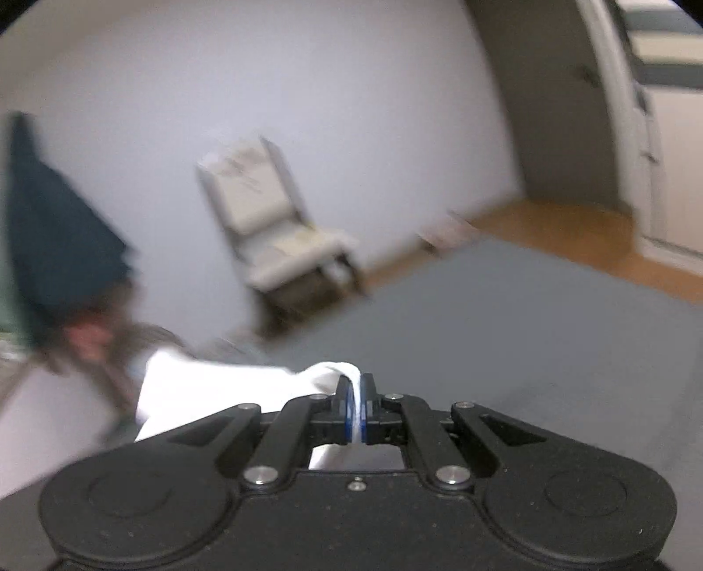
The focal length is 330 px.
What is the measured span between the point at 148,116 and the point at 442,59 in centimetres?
185.3

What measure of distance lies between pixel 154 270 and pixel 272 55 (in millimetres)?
1287

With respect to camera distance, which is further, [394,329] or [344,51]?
[344,51]

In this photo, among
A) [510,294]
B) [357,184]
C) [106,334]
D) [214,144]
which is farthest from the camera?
[357,184]

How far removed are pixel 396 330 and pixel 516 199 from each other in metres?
2.393

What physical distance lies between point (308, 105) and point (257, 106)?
0.912 ft

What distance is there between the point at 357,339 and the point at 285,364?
11.7cm

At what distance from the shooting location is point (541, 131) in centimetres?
188.7

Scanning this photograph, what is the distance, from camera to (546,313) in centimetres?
38.3

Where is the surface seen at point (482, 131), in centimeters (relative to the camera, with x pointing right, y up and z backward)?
(89.9, 126.4, -202.6)

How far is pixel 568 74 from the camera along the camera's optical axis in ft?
4.768

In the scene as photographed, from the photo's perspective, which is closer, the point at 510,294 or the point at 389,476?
the point at 389,476

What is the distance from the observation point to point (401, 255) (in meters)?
1.982

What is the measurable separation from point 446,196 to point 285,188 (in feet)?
3.496

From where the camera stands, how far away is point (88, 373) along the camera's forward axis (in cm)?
118.2

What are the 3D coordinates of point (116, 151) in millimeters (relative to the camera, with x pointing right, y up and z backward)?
(-1184, 753, -1151)

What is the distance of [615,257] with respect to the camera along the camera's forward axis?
1.383 m

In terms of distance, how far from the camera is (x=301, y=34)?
4.428 ft

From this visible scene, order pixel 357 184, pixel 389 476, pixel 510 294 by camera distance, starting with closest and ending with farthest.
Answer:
pixel 389 476 < pixel 510 294 < pixel 357 184

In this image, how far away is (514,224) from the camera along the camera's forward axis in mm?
2078

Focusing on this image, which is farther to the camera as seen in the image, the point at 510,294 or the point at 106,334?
the point at 106,334

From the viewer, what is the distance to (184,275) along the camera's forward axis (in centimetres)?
147.9

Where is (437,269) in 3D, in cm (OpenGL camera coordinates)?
(14.7, 6.7, -59.8)
